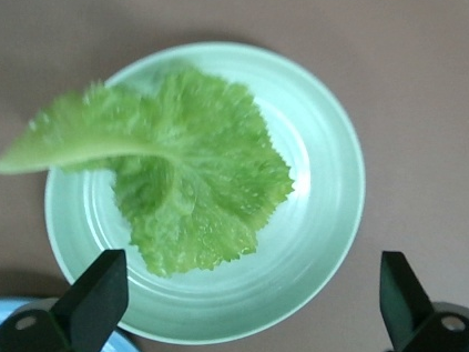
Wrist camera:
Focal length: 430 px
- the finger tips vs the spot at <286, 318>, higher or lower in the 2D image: higher
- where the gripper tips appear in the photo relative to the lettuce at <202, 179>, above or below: below
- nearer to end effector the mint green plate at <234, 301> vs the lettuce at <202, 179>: the lettuce
